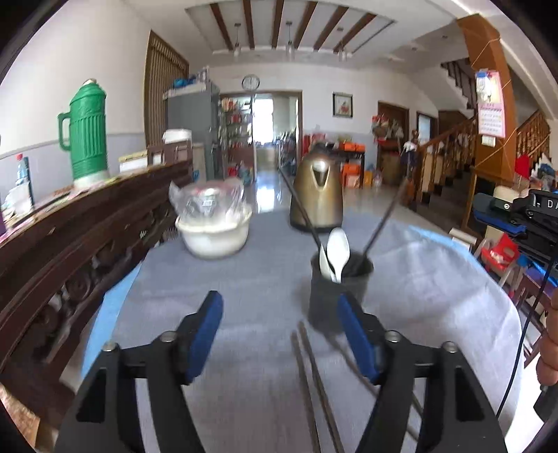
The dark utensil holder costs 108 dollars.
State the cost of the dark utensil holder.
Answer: The dark utensil holder costs 108 dollars.
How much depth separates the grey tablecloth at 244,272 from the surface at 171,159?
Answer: 92.5 centimeters
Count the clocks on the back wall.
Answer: There is one clock on the back wall.
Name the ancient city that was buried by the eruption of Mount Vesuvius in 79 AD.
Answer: Pompeii was buried by the eruption of Mount Vesuvius in 79 AD.
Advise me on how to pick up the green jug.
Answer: Grip it firmly by its side handle and keep it upright in case there is liquid inside.
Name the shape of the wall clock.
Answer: Round
